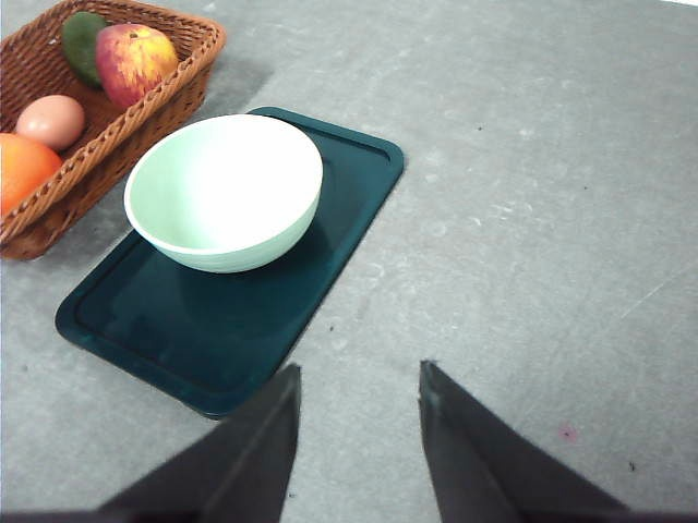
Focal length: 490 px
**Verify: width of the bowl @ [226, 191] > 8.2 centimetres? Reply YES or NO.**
YES

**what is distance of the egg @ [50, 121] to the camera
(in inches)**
16.3 inches

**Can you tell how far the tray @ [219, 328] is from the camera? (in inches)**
13.3 inches

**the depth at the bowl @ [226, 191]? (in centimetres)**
38.7 centimetres

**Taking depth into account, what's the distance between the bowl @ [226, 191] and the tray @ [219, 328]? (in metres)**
0.113 metres

